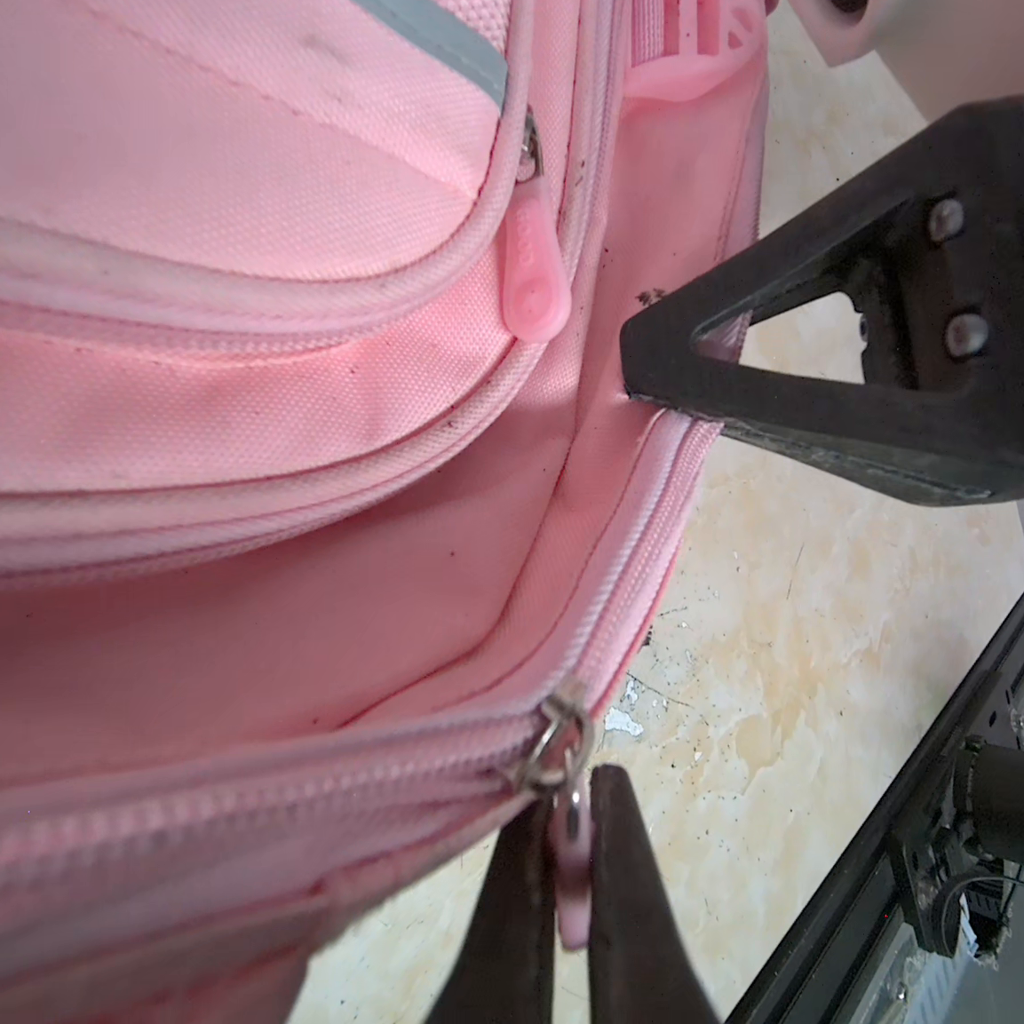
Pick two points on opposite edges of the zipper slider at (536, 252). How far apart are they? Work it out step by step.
True size ~ 4.4 cm
Edge pixels: (536, 129), (536, 342)
Size in the image = 342 - 129 = 213 px
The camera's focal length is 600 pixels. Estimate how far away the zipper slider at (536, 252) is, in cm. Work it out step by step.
Distance = focal length * true size / size in the image = 600 * 4.4 / 213 = 12.4 cm
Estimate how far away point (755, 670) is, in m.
0.291
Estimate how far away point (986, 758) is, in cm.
38.5
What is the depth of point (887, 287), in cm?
12.5
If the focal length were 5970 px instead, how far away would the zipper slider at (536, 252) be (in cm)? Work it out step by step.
Distance = focal length * true size / size in the image = 5970 * 4.4 / 213 = 123.3 cm
